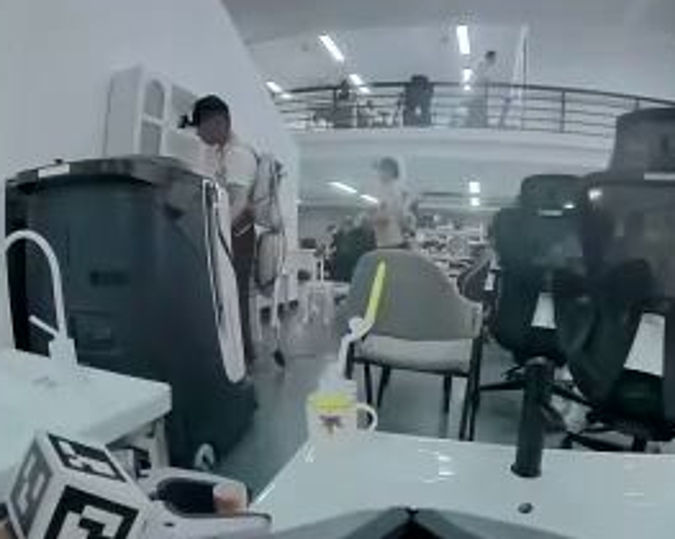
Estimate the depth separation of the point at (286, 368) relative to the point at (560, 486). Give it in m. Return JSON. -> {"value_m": 2.1}
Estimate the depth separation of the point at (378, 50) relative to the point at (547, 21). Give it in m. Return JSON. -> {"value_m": 1.0}
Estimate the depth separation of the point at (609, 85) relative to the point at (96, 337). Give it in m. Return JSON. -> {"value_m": 3.5}
